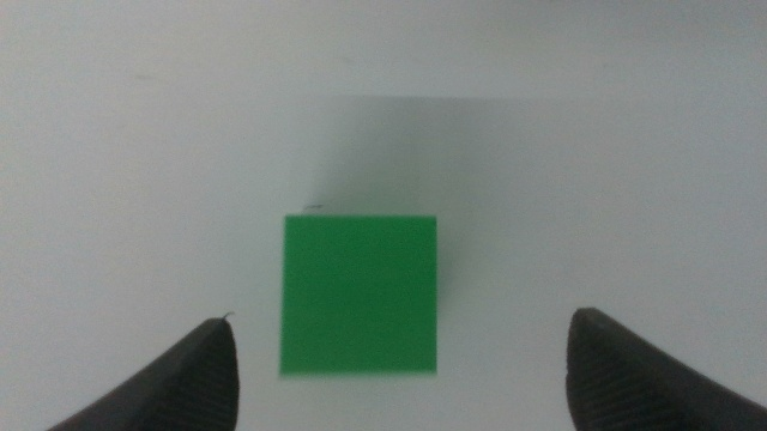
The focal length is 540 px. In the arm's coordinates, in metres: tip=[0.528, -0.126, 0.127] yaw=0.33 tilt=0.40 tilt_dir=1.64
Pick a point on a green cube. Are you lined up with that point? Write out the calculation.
Green cube: pixel (358, 295)
Going straight down, the gripper lands at: (379, 318)
Offset right in the image ≈ -0.006 m
Offset up in the image ≈ 0.007 m
Image right, in the arm's axes = (cos(yaw), sin(yaw)) = (cos(0.33), sin(0.33)) = (0.946, 0.324)
Image up, in the arm's axes = (-sin(yaw), cos(yaw)) = (-0.324, 0.946)
Move = offset right * image right + offset up * image up = -0.006 * (0.946, 0.324) + 0.007 * (-0.324, 0.946) = (-0.008, 0.005) m
Goal = tip + move = (0.528, -0.126) + (-0.008, 0.005) = (0.520, -0.121) m
Distance to move = sqrt((-0.008)^2 + 0.005^2) = 0.009 m
Lined up (within 0.02 m)? 0.009 < 0.02, so yes
